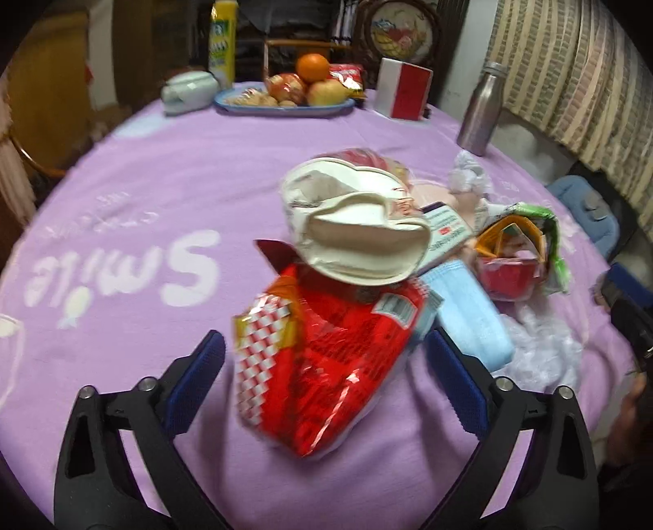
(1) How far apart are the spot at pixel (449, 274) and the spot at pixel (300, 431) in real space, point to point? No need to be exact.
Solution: About 12 centimeters
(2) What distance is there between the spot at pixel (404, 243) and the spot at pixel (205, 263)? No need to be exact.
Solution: About 14 centimeters
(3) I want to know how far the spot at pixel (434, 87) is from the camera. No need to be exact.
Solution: About 142 centimeters
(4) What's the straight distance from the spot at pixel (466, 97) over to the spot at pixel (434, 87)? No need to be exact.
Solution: About 30 centimeters
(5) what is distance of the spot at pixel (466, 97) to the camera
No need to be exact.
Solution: About 124 centimeters
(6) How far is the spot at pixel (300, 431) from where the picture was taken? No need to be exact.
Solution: About 7 centimeters
